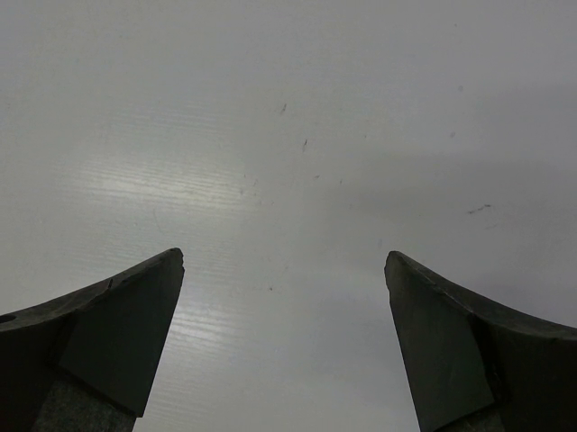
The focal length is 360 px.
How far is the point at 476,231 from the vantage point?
11.03 inches

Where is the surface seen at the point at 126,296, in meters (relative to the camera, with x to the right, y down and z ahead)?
(-0.049, 0.024, 0.102)

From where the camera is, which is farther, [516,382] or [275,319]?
[275,319]

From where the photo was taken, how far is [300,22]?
0.304 m

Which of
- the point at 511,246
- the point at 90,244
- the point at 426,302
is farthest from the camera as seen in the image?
the point at 90,244

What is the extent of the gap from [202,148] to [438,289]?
9.79 inches

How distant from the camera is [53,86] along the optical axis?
1.044 feet

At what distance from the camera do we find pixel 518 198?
280 millimetres

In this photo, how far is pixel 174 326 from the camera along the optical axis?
0.964ft

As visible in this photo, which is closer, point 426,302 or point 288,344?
point 426,302

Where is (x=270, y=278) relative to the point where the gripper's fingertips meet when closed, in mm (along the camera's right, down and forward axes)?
(-15, 34, 141)

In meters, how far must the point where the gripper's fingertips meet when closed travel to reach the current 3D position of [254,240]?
0.147

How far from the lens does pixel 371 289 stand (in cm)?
28.3

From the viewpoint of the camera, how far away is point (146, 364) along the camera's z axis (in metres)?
0.115

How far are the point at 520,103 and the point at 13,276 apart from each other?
0.456 metres

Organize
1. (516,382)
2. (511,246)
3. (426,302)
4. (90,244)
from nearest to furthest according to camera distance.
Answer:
(516,382) → (426,302) → (511,246) → (90,244)

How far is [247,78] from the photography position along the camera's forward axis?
30.4cm

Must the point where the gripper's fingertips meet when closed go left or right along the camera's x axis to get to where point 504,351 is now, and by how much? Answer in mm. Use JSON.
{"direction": "right", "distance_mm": 43}

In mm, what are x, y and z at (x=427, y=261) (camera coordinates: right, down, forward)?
(105, 38, 282)

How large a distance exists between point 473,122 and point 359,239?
134 mm

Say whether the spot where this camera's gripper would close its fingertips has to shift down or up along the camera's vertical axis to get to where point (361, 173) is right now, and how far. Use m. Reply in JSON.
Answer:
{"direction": "up", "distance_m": 0.052}

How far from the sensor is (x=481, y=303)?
90mm

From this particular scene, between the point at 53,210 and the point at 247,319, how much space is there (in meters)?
0.197

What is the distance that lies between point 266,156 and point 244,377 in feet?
0.600

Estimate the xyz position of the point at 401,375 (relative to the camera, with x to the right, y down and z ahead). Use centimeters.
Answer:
(8.3, 12.8, 27.7)

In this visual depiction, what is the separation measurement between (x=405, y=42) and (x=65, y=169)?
0.315 m
